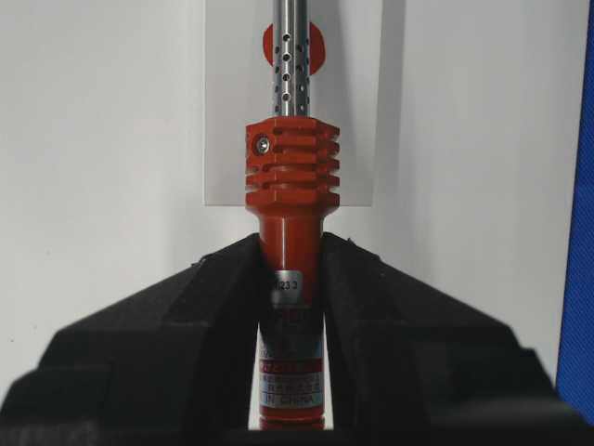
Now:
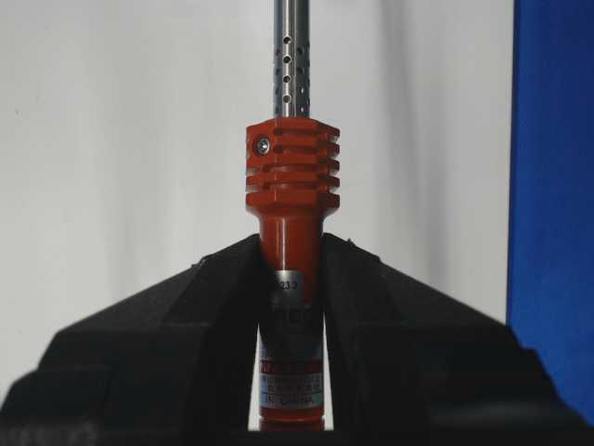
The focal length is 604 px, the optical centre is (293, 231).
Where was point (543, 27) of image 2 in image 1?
out of view
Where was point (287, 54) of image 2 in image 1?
moved
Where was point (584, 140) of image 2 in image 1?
out of view
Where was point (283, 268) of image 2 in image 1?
moved
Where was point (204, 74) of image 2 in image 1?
hidden
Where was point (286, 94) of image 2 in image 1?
moved
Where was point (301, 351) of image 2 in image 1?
moved
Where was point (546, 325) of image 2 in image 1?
out of view
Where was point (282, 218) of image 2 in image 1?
moved
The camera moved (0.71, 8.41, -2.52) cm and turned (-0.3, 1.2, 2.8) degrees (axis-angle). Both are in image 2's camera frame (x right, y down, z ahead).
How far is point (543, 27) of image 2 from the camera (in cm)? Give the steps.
In image 1: out of view, so can't triangulate
Depth: about 26.9 cm
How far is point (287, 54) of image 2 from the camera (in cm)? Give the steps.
In image 1: it moved, so can't triangulate
Depth: about 15.4 cm
